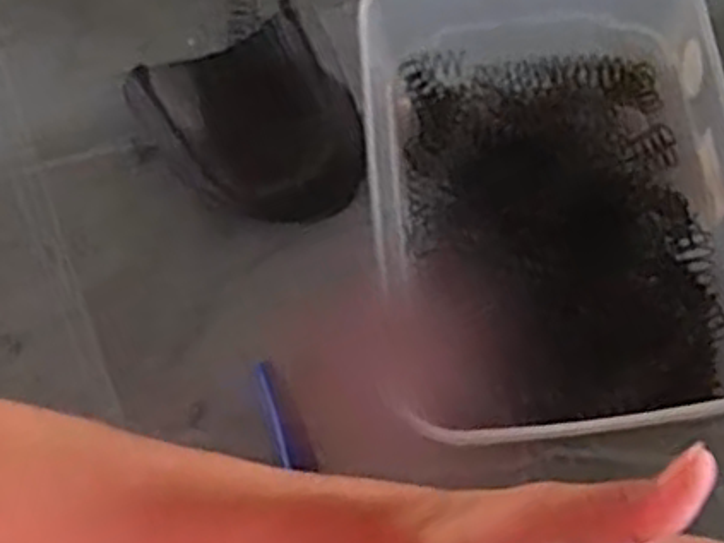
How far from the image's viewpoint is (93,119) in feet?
1.816

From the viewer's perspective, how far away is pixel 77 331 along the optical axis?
50.0 centimetres

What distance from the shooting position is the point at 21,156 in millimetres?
552

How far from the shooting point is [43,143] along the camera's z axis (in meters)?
0.553

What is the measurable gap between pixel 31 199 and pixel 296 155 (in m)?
0.138

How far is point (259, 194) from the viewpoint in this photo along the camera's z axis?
500 mm

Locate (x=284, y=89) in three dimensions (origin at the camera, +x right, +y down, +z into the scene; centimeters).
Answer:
(-3.5, -8.6, 50.6)

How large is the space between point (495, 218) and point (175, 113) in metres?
0.161

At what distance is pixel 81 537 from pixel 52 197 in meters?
0.255

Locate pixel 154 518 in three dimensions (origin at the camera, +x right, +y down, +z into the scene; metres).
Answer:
(-0.062, 0.076, 0.323)

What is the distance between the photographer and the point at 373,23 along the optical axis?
0.492 meters

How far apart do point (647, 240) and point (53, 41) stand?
1.107 feet

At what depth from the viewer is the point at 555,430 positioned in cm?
36.9

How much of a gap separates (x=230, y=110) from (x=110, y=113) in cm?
7.8

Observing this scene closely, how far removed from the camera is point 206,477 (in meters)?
0.331

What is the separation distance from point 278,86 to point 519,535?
0.284 metres

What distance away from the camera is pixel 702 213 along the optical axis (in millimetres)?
444

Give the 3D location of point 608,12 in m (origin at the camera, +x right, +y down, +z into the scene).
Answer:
(0.122, -0.127, 0.497)
